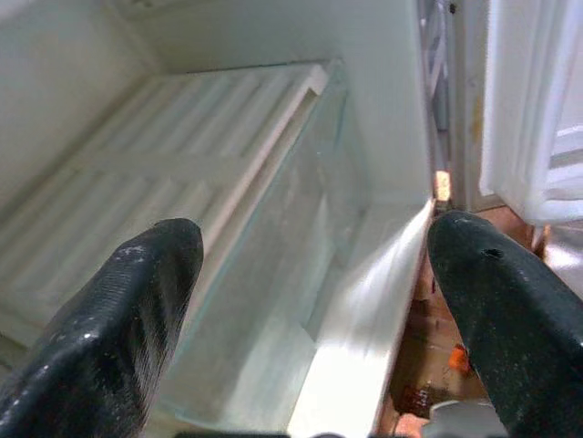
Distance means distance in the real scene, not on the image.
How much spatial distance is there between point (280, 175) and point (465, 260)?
0.236 metres

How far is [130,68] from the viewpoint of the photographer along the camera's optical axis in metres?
0.460

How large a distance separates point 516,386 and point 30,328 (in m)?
0.279

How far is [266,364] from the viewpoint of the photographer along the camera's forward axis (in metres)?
0.341

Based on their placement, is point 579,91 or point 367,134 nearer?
point 579,91

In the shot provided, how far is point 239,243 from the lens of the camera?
26.9 cm

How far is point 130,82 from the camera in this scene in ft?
1.510

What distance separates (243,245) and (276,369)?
0.151 metres

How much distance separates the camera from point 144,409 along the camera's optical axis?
73 millimetres

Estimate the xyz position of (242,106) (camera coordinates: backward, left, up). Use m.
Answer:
(-0.338, 0.045, 0.104)

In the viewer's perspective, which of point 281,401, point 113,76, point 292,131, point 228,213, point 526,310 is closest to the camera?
point 526,310

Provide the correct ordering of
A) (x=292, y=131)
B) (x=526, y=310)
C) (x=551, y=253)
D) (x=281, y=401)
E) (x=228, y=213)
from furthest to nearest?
(x=551, y=253), (x=281, y=401), (x=292, y=131), (x=228, y=213), (x=526, y=310)

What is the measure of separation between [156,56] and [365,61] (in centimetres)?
27.5

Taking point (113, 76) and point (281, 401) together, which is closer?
point (281, 401)

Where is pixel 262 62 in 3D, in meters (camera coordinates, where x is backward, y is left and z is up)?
(-0.423, 0.033, 0.180)

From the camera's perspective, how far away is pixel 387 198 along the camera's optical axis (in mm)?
519

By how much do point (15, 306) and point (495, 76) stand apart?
0.438 m

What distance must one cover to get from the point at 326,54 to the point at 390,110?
0.095m

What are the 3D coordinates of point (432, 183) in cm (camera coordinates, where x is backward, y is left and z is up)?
(-48.1, -18.4, 4.7)

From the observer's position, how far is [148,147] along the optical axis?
34.1cm

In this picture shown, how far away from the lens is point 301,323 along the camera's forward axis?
0.397m

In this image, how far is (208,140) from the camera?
1.047 feet

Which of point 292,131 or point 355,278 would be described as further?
point 355,278
